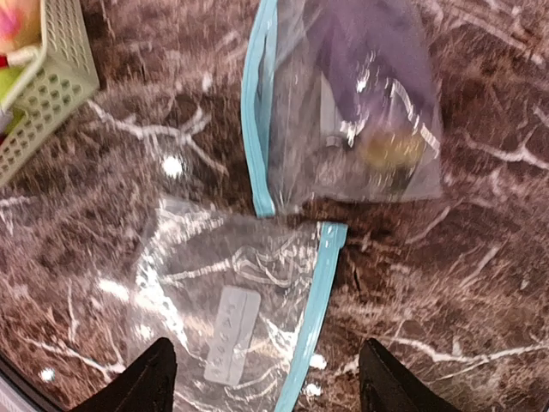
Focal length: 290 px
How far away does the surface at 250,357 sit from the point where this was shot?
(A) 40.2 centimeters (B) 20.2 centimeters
B

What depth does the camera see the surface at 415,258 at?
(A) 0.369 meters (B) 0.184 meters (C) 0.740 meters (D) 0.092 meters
B

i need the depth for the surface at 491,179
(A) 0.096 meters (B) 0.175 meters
B

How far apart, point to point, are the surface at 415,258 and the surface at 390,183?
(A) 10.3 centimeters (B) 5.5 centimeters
B

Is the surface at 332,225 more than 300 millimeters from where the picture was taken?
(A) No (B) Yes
A

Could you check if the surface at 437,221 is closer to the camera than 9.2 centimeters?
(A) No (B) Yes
A

